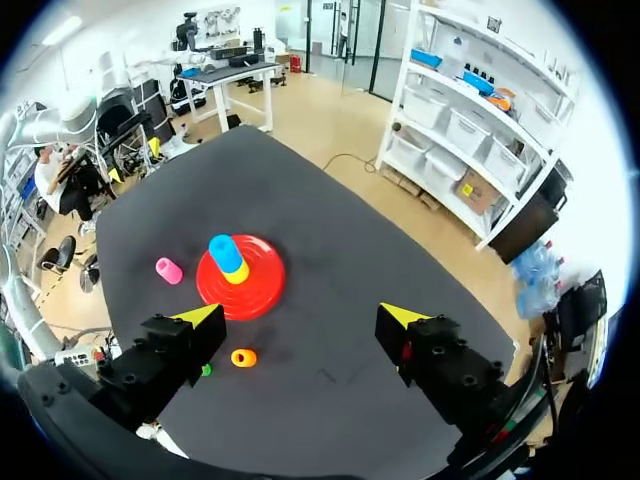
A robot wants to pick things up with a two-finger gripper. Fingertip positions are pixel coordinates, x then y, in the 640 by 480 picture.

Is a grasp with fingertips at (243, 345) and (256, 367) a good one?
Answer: Yes

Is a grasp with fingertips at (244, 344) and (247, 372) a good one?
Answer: Yes

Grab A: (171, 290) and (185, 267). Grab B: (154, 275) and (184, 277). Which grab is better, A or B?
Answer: B

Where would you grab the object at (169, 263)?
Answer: [[163, 283], [178, 261]]

